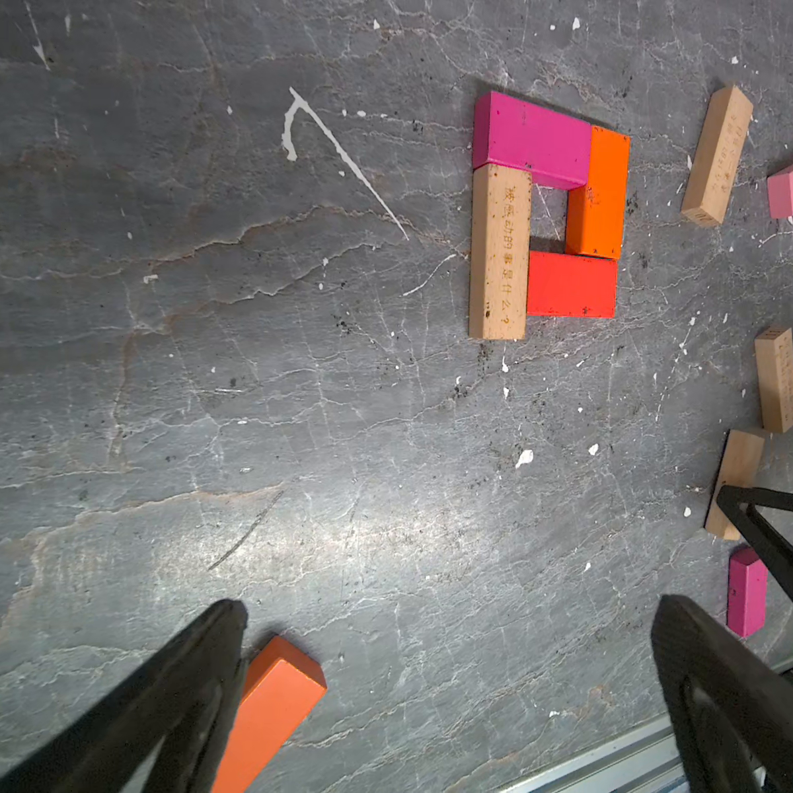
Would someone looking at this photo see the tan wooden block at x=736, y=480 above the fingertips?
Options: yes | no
yes
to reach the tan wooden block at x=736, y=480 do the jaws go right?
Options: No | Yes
Yes
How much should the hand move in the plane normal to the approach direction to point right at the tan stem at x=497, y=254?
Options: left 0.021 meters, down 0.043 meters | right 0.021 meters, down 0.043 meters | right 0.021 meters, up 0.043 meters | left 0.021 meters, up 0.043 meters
right 0.021 meters, up 0.043 meters
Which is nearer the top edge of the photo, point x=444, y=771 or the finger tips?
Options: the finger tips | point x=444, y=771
the finger tips
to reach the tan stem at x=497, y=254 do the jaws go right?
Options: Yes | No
Yes
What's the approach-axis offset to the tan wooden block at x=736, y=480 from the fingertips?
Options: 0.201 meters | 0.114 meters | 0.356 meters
0.201 meters
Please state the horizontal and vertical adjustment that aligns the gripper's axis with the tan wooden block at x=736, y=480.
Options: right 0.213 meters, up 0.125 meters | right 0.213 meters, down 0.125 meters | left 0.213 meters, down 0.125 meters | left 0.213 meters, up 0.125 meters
right 0.213 meters, down 0.125 meters
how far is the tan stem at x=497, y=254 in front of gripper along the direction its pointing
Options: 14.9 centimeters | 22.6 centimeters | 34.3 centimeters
14.9 centimeters
